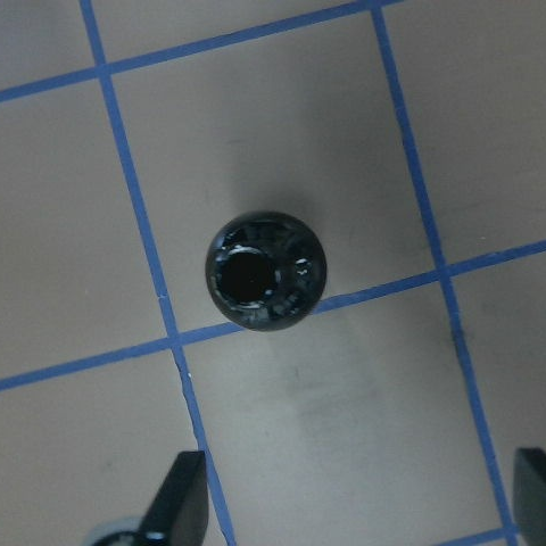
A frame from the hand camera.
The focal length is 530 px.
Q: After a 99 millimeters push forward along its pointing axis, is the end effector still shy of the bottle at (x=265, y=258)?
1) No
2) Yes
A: 2
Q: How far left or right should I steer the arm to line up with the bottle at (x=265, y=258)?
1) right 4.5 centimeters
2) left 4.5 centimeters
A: 2
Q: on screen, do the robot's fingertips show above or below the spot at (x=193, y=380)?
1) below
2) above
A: 1
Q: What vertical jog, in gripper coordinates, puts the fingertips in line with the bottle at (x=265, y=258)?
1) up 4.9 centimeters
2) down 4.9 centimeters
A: 1
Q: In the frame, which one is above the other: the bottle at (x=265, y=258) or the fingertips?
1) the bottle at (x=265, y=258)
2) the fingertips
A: 1
